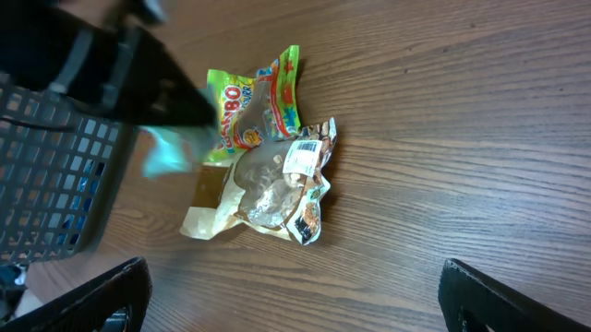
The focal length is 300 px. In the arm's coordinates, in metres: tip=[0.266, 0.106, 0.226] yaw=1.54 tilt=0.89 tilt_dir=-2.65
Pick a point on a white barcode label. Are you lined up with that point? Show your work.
White barcode label: pixel (300, 162)
Spot straight below the gripper: (420, 266)
Offset right in the picture ≈ -0.116 m
Offset up in the picture ≈ 0.114 m
Picture right, in the arm's axes = (cos(yaw), sin(yaw)) = (cos(1.54), sin(1.54)) = (0.031, 1.000)
Picture up, in the arm's axes = (-sin(yaw), cos(yaw)) = (-1.000, 0.031)
Move = offset right * picture right + offset up * picture up = -0.116 * (0.031, 1.000) + 0.114 * (-1.000, 0.031) = (-0.118, -0.112) m
Target = tip + move = (0.266, 0.106) + (-0.118, -0.112) = (0.148, -0.006) m
Distance to move = sqrt((-0.118)^2 + (-0.112)^2) = 0.163 m
Lined up (within 0.02 m)? 0.163 >= 0.02, so no
